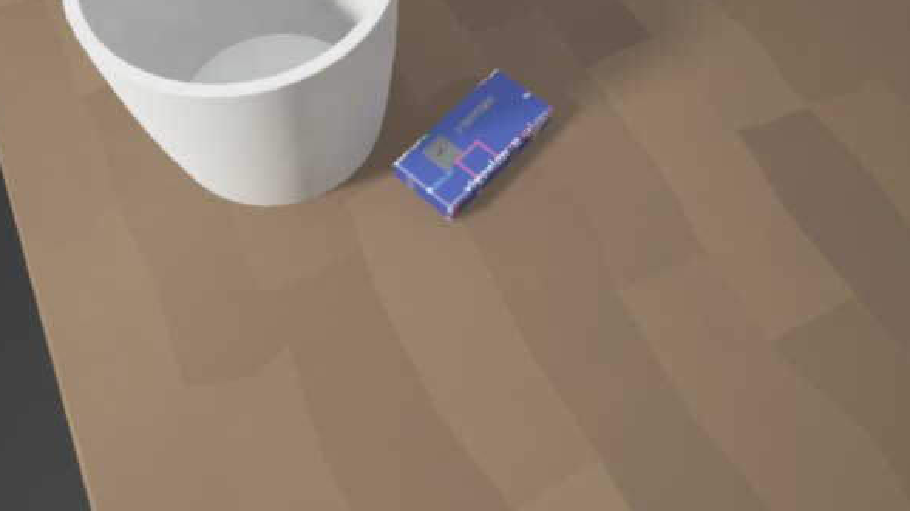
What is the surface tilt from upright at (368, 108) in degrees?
5 deg.
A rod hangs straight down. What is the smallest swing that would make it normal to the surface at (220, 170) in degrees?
84 deg.
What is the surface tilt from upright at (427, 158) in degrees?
90 deg.
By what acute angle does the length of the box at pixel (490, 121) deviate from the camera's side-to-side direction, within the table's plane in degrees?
49 deg.
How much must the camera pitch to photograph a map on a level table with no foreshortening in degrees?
23 deg.
